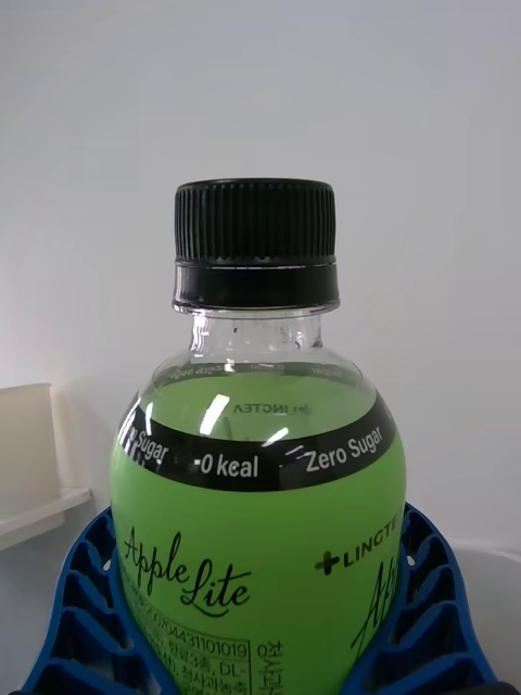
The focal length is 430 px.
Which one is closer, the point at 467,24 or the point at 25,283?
the point at 467,24

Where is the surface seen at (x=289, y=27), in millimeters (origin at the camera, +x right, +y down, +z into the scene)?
(30, -320, 420)

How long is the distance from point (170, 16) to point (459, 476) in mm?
608

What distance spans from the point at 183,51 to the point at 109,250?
298 mm

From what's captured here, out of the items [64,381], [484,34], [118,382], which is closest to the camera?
[484,34]

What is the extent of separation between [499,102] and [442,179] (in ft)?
0.205

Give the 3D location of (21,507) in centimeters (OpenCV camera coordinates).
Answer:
(-43.2, 29.0, 76.7)

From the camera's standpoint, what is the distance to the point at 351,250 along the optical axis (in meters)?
0.389

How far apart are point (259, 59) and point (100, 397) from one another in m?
0.573

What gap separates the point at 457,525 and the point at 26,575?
108.6cm

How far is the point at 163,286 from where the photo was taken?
59.9 cm

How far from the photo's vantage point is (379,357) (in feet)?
1.266

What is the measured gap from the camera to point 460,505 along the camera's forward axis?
356 millimetres

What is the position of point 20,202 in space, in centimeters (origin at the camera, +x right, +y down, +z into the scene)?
(-45.4, -27.7, 80.2)

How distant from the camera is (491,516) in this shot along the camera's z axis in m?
0.341

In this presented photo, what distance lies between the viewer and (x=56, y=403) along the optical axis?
0.860 meters

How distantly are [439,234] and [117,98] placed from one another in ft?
1.676

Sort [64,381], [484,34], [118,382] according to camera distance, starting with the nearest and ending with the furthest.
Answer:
[484,34] → [118,382] → [64,381]

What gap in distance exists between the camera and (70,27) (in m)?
0.643

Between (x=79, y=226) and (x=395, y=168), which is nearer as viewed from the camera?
(x=395, y=168)

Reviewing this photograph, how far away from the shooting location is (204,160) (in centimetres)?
51.8

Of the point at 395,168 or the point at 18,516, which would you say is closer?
the point at 395,168

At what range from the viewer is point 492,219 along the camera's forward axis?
31.5 centimetres
